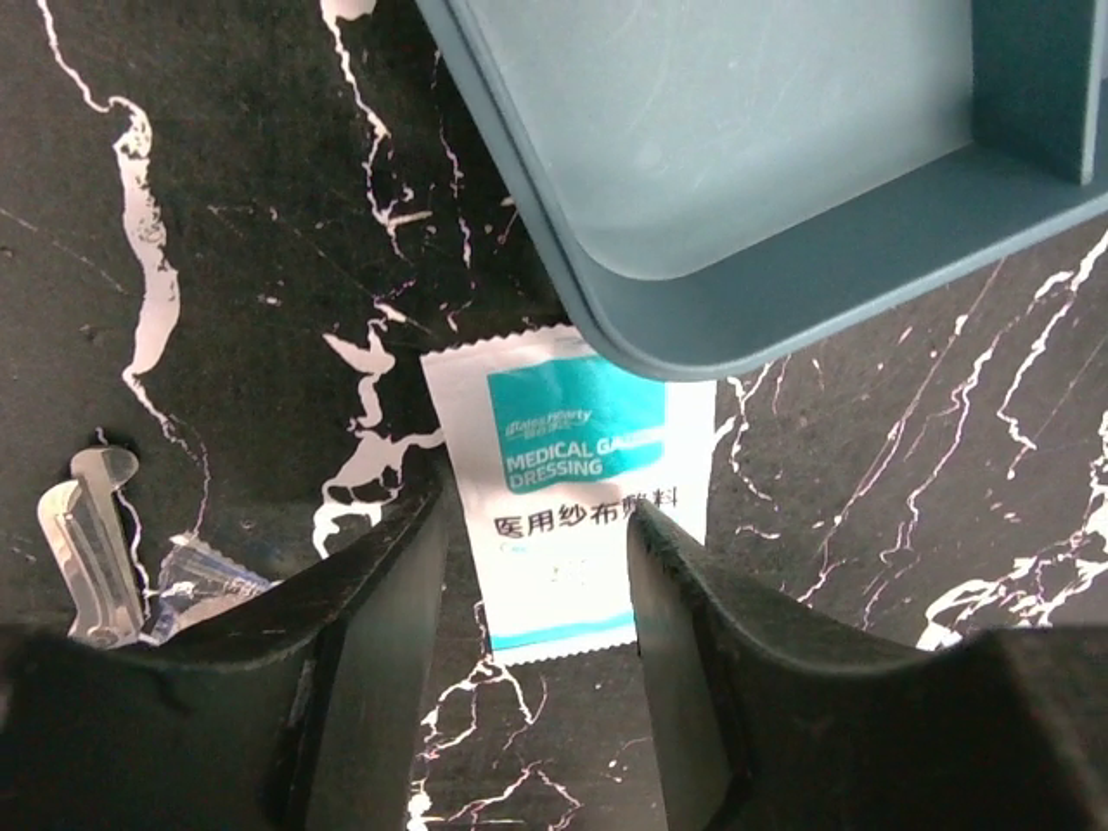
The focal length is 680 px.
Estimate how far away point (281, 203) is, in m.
0.110
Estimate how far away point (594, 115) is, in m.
0.107
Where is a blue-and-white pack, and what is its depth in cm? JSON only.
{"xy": [560, 437], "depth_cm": 14.2}
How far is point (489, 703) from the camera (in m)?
0.207
